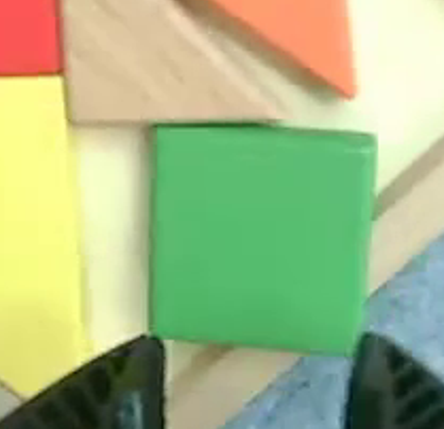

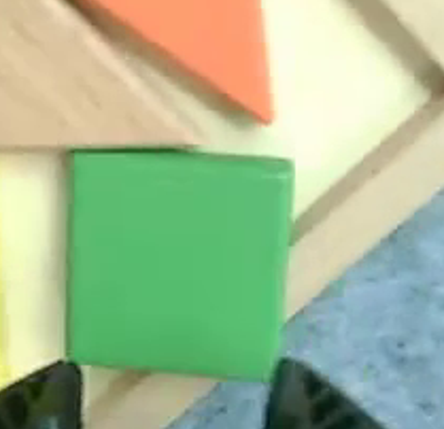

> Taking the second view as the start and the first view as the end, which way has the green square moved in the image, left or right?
right
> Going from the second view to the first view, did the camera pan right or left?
left
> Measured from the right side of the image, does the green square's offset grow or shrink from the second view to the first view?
shrink
